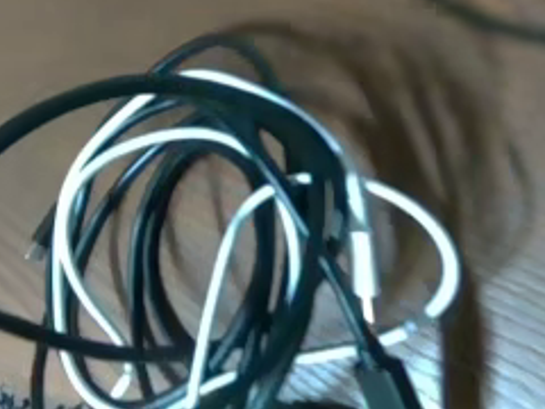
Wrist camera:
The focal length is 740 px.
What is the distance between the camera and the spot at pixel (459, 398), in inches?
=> 8.6
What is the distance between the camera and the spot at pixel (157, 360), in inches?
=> 9.8
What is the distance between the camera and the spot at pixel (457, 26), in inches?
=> 8.9
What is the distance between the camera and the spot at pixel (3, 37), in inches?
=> 13.1
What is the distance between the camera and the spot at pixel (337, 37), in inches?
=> 9.7
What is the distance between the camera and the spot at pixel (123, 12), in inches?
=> 11.7
